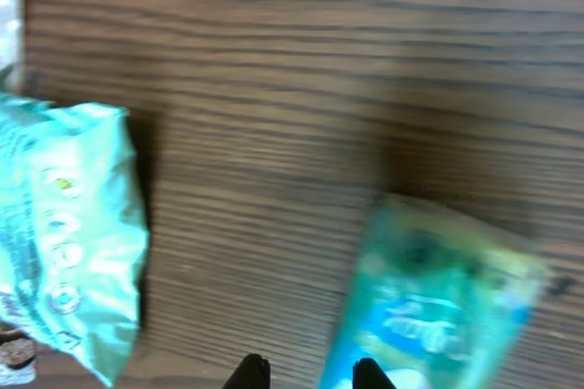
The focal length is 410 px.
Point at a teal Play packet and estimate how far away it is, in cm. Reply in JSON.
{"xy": [450, 277], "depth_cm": 11.6}
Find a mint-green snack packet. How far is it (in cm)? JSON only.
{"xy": [50, 156], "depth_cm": 13.2}
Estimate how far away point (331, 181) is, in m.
0.147
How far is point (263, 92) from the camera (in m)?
0.146
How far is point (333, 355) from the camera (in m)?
0.136
